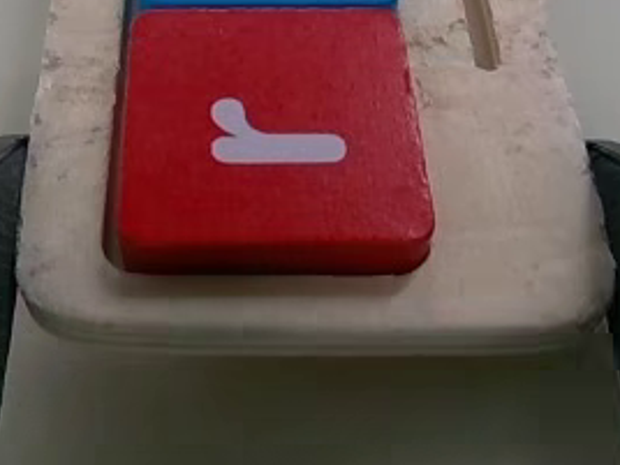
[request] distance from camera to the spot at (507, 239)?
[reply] That's 3.6 inches.
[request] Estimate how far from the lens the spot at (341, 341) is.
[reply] About 3.5 inches from the camera.
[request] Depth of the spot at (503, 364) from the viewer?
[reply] 3.8 inches, roughly.
